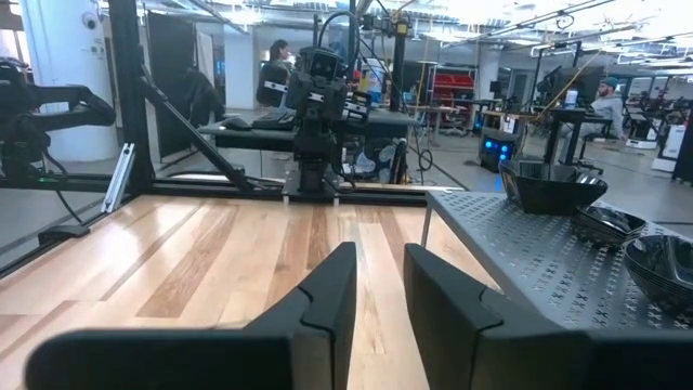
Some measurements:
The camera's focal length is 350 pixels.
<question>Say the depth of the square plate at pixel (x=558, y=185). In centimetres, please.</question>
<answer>35.0 cm</answer>
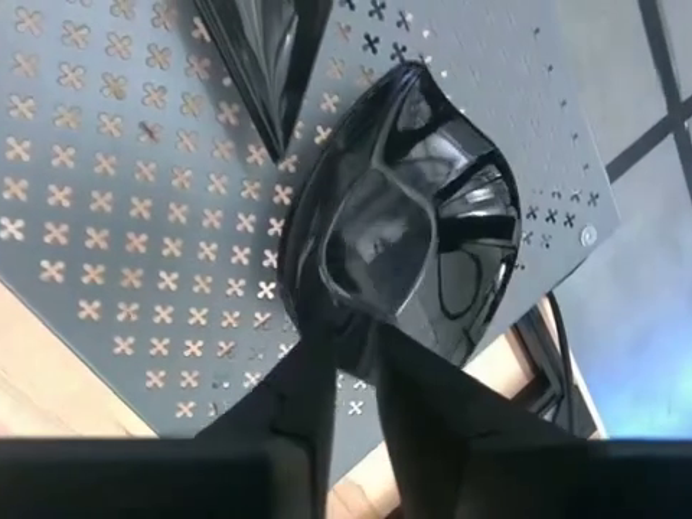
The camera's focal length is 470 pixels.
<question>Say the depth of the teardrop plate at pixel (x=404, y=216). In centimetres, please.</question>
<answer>15.2 cm</answer>
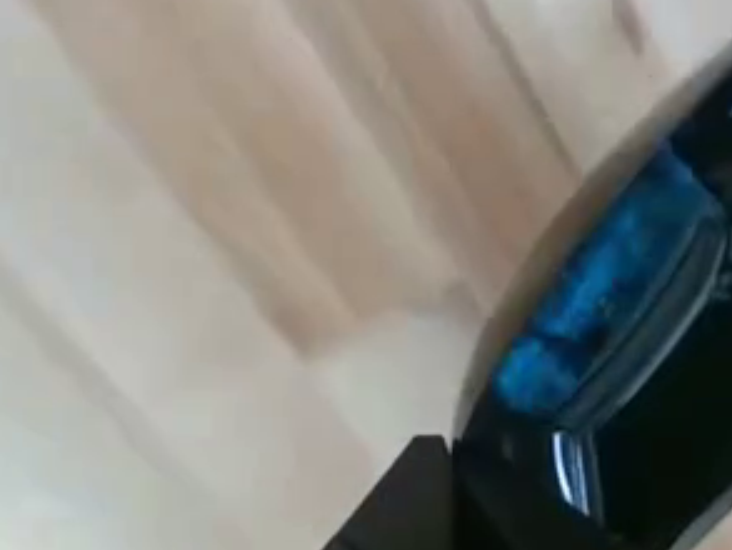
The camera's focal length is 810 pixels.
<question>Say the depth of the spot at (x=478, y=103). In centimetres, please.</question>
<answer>17.8 cm</answer>
